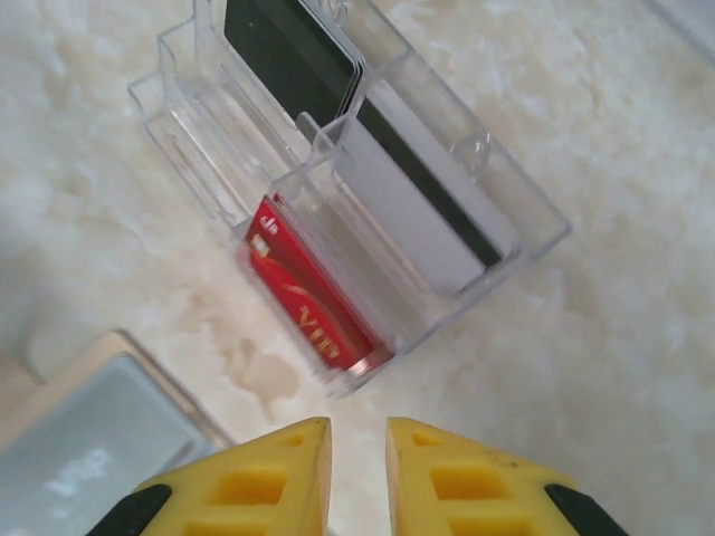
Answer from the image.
**How far is the red credit card from the closed-fingertip point along each camera axis (x right, y down, z forward)? Report x, y, z in cm, measured from the fingertips.**
-3.0, -3.3, 11.6

